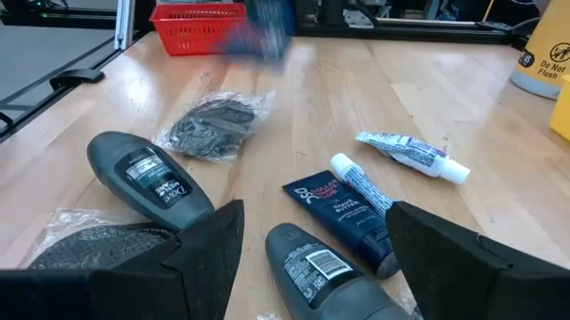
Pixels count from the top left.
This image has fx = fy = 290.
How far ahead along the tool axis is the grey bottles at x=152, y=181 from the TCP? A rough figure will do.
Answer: ~8 centimetres.
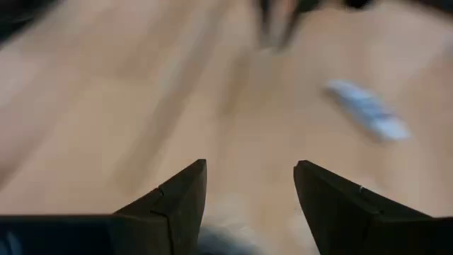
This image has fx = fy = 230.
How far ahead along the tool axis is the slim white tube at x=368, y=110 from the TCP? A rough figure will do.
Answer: ~16 centimetres.
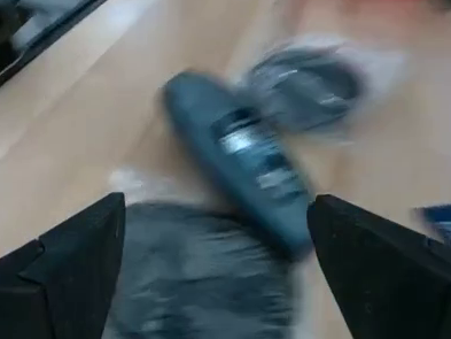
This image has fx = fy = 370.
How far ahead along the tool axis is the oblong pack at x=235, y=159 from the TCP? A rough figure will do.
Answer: ~6 centimetres.
